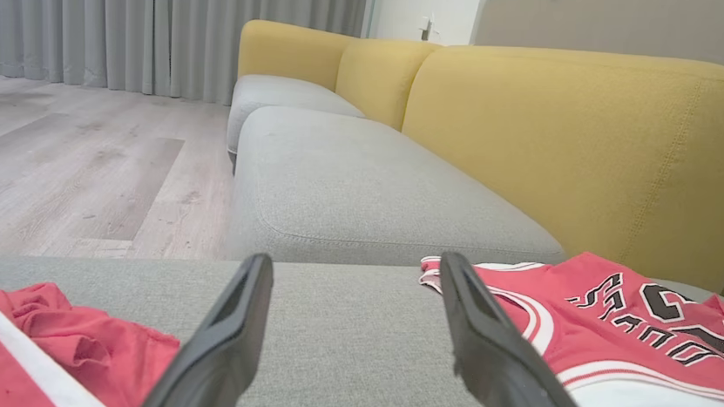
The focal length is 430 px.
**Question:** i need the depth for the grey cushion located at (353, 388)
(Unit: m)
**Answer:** 0.26 m.

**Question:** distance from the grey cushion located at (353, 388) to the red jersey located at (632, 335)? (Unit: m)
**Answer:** 0.24 m.

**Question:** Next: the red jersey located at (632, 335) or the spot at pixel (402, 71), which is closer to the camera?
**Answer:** The red jersey located at (632, 335).

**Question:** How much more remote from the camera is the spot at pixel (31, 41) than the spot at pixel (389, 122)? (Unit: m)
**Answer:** 1.19 m.

